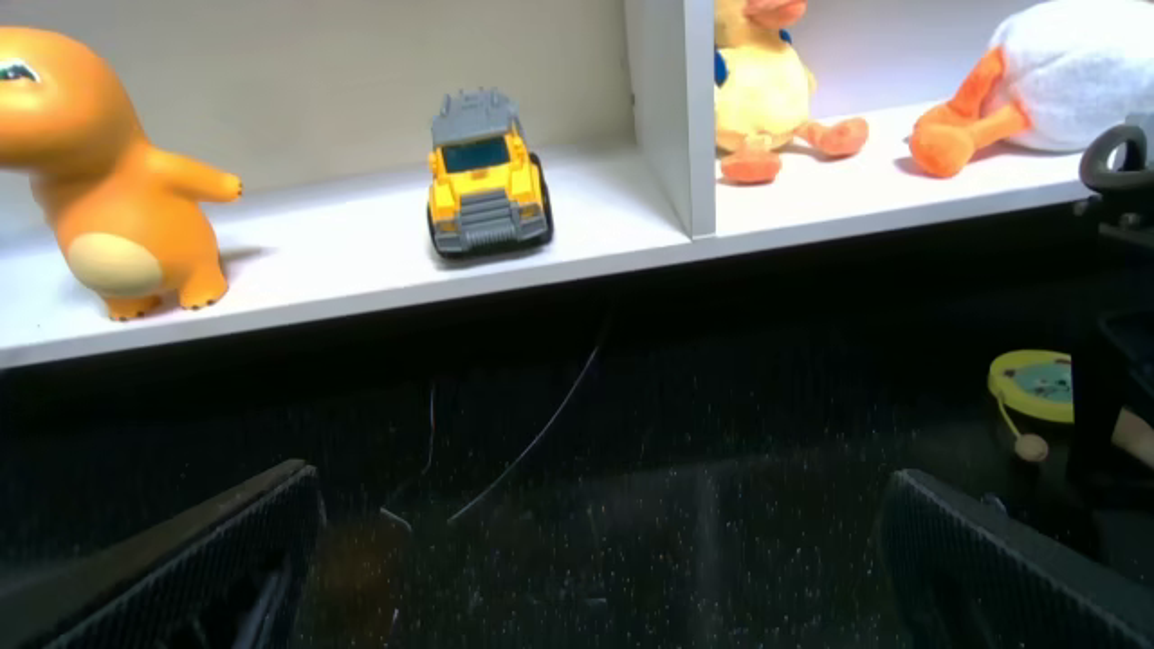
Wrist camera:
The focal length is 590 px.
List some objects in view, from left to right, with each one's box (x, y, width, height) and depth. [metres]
- orange dinosaur figurine: [0, 27, 242, 294]; 0.276 m
- yellow toy truck: [427, 90, 127, 170]; 0.280 m
- yellow duck plush toy: [714, 0, 155, 184]; 0.335 m
- white plush toy: [911, 0, 243, 177]; 0.286 m

